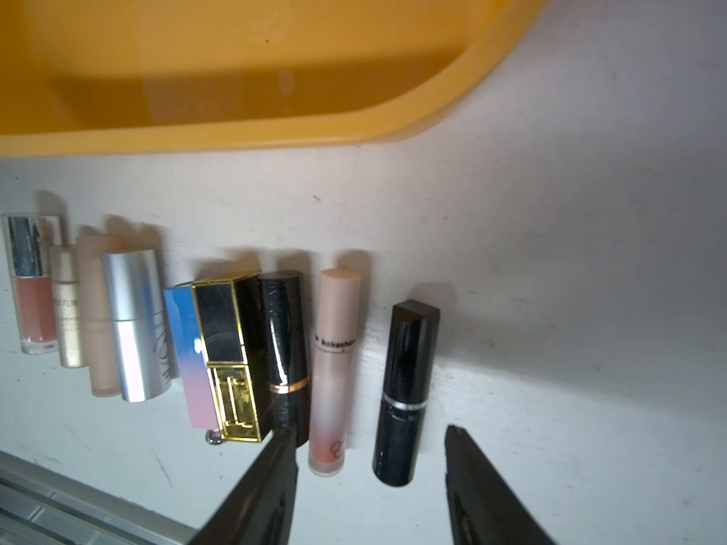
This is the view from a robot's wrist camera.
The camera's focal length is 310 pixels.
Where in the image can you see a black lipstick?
(x=406, y=392)
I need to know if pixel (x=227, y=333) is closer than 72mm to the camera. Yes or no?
no
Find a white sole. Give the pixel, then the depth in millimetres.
I'd need a view that shows the white sole, and this one doesn't.
